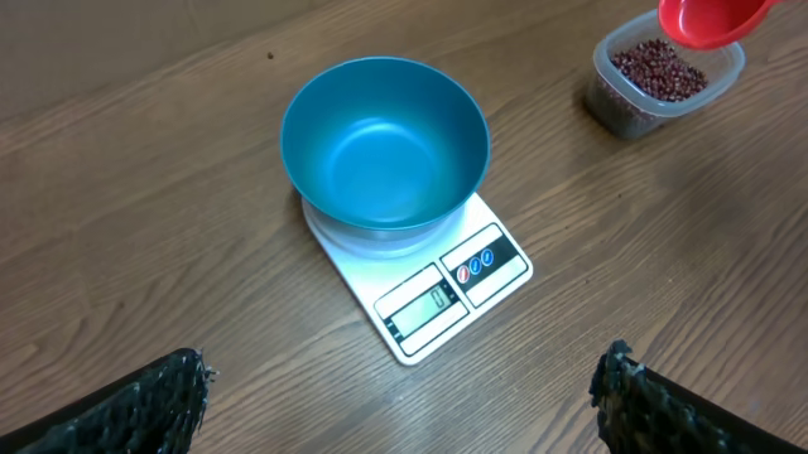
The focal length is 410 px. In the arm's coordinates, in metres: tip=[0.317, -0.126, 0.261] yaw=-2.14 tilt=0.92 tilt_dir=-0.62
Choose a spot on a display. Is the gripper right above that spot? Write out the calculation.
Display: pixel (433, 302)
Going straight down, the gripper lands at: (381, 413)
Gap right in the picture ≈ 0.043 m
Gap up in the picture ≈ 0.089 m
Picture right, in the arm's axes = (cos(yaw), sin(yaw)) = (cos(-2.14), sin(-2.14)) = (-0.539, -0.842)
Picture up, in the arm's axes = (-sin(yaw), cos(yaw)) = (0.842, -0.539)
Move = gap right × picture right + gap up × picture up = 0.043 × (-0.539, -0.842) + 0.089 × (0.842, -0.539) = (0.052, -0.084) m
New position = tip + move = (0.317, -0.126) + (0.052, -0.084) = (0.369, -0.210) m
Length of the move = √(0.052² + (-0.084)²) = 0.099 m
Lined up (within 0.02 m)? 0.099 ≥ 0.02, so no
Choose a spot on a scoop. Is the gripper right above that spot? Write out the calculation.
Scoop: pixel (705, 24)
Going straight down, the gripper lands at: (381, 413)
Gap right in the picture ≈ 0.217 m
Gap up in the picture ≈ 0.246 m
Picture right, in the arm's axes = (cos(yaw), sin(yaw)) = (cos(-2.14), sin(-2.14)) = (-0.539, -0.842)
Picture up, in the arm's axes = (-sin(yaw), cos(yaw)) = (0.842, -0.539)
Move = gap right × picture right + gap up × picture up = 0.217 × (-0.539, -0.842) + 0.246 × (0.842, -0.539) = (0.090, -0.315) m
New position = tip + move = (0.317, -0.126) + (0.090, -0.315) = (0.407, -0.441) m
Length of the move = √(0.090² + (-0.315)²) = 0.328 m
Lined up (within 0.02 m)? 0.328 ≥ 0.02, so no
